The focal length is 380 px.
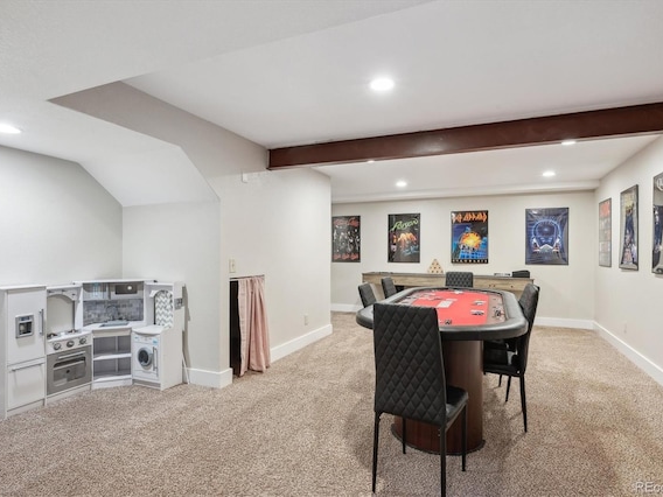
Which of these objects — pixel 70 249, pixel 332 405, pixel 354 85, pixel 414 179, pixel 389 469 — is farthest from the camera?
pixel 414 179

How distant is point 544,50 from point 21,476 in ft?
12.9

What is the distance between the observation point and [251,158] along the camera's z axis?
164 inches

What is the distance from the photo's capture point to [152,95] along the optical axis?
294 centimetres

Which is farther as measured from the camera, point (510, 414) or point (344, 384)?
point (344, 384)

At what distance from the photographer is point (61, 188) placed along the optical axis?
3.81m

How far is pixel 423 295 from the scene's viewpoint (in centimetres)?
414

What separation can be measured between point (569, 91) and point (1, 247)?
15.6ft

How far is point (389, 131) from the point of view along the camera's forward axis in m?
3.71

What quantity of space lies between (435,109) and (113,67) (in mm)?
2299

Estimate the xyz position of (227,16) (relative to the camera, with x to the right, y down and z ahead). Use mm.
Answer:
(-404, -898, 1480)

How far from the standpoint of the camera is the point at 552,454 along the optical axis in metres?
2.42

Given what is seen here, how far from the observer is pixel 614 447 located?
2501 mm

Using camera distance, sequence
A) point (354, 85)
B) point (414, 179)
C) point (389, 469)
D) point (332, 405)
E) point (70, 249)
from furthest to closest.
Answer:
point (414, 179), point (70, 249), point (332, 405), point (354, 85), point (389, 469)

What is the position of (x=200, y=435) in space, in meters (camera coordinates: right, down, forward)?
(-0.94, 1.34, 2.74)

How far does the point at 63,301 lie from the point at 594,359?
593 cm

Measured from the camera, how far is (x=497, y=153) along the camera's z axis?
4.40 m

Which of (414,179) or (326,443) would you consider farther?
(414,179)

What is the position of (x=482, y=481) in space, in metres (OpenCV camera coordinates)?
(0.86, 1.33, 2.15)

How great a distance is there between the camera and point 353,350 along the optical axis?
4961 mm

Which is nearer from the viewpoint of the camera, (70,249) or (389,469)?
(389,469)

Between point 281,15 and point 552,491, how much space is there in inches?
106

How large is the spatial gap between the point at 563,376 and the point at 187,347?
12.8 feet
